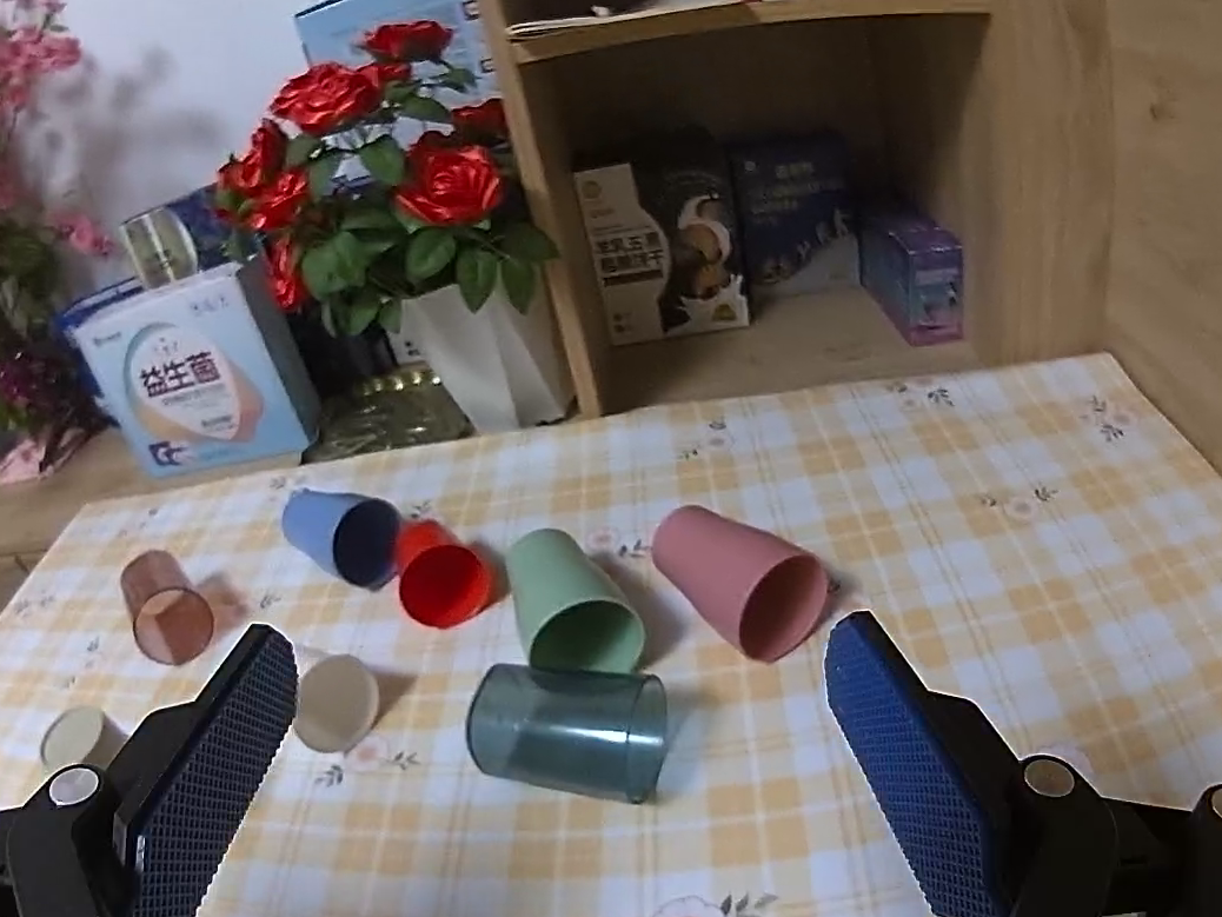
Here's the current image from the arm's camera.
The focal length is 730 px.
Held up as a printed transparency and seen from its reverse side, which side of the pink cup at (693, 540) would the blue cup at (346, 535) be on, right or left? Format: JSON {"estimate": "right"}
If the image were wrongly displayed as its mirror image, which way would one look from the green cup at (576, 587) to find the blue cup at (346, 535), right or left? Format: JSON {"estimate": "right"}
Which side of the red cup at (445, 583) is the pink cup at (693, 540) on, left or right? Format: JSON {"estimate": "right"}
